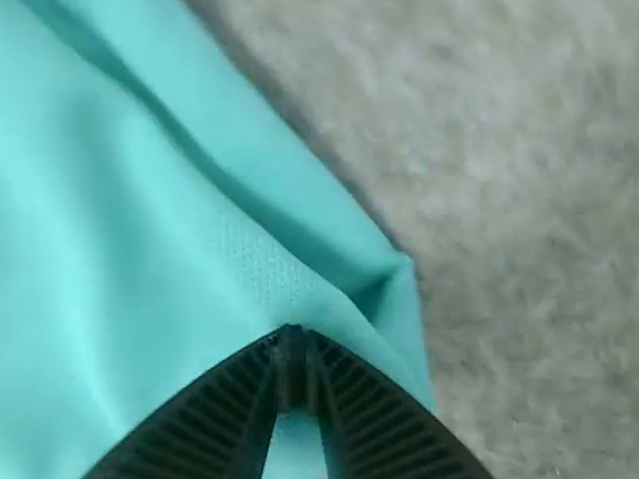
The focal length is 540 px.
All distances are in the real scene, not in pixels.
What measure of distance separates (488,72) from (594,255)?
5.9 cm

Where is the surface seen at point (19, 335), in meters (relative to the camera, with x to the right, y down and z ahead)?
(-0.077, 0.025, 0.141)

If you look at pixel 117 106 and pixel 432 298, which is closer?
pixel 117 106

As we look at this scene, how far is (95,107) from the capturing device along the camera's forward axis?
0.125m

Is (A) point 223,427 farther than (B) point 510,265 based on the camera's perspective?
No

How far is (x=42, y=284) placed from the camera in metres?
0.138

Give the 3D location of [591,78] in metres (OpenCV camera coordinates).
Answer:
(0.069, -0.041, 0.136)

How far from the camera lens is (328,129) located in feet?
0.447

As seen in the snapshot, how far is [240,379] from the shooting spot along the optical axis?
0.109 m

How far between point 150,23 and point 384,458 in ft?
0.334

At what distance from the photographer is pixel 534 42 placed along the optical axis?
133 millimetres

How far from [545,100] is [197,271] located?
9.8 centimetres

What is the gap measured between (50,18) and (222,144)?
4.6 cm

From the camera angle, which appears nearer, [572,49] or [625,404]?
[572,49]

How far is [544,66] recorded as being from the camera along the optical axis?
0.135 metres

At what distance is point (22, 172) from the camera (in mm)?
128

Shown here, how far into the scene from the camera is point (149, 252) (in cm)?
13.3

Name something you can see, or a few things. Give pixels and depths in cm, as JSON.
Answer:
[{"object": "teal shirt", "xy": [88, 267], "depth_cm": 13.2}]
